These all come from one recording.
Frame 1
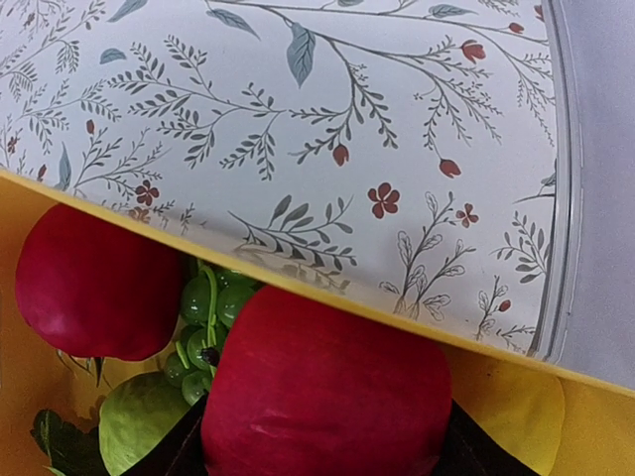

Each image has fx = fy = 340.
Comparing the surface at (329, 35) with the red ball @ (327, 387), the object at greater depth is the surface at (329, 35).
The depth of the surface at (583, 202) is 0.21 m.
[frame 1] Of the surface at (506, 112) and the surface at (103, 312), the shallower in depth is the surface at (103, 312).
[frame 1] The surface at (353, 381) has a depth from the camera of 0.07 m.
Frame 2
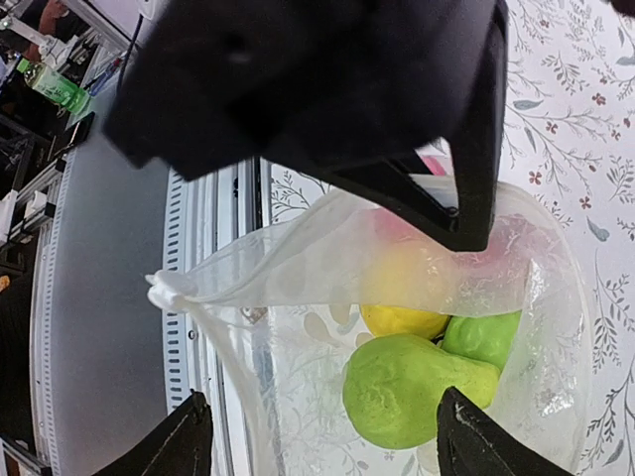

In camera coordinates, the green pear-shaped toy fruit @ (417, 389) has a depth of 0.15 m.
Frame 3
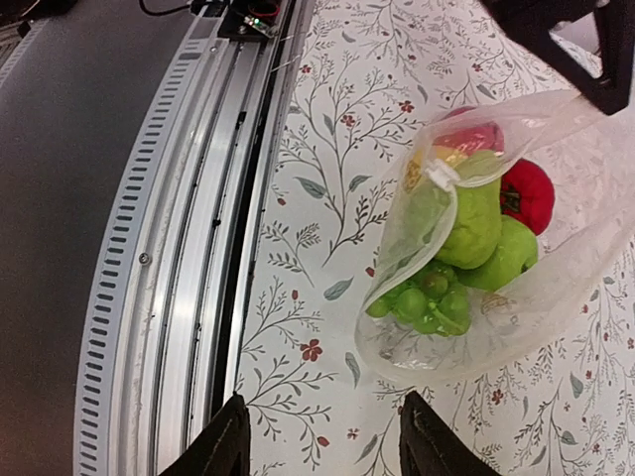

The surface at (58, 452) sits 0.21 m from the camera.
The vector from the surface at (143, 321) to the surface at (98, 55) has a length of 0.38 m.
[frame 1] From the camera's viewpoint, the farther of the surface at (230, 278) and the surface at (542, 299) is the surface at (542, 299).
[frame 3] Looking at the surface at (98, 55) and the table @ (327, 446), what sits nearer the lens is the table @ (327, 446).
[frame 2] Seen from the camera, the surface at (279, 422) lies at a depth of 0.29 m.
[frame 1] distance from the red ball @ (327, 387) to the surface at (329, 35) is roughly 0.17 m
